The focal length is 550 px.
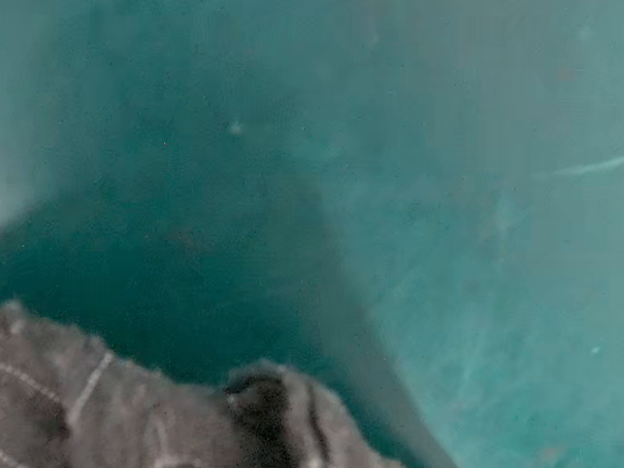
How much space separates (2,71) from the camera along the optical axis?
0.212 feet

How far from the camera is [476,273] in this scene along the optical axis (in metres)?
0.10

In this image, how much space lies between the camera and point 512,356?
0.11m

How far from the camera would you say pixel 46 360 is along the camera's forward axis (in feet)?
0.24

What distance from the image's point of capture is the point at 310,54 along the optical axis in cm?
7.7

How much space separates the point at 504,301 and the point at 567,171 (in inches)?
0.87

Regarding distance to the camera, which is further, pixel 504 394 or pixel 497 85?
pixel 504 394

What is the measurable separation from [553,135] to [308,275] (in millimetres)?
43

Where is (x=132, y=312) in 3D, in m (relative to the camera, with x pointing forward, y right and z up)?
(0.079, -0.027, -0.011)

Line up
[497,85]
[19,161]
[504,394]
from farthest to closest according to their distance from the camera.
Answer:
[504,394] > [497,85] > [19,161]

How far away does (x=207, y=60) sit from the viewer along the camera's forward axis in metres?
0.07

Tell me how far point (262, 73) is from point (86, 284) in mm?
37

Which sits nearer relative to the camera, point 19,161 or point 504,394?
point 19,161

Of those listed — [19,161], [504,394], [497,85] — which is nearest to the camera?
[19,161]

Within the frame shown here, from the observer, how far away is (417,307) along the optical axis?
9.6cm

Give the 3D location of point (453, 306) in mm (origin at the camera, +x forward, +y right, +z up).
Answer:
(98, 23, -12)

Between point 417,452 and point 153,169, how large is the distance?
0.231ft

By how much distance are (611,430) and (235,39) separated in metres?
0.11

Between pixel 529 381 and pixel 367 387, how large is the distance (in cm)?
3.3

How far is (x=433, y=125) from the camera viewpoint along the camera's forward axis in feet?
0.28

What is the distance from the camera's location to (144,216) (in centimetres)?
7.6

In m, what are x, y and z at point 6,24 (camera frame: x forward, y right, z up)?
(0.064, -0.037, 0.023)
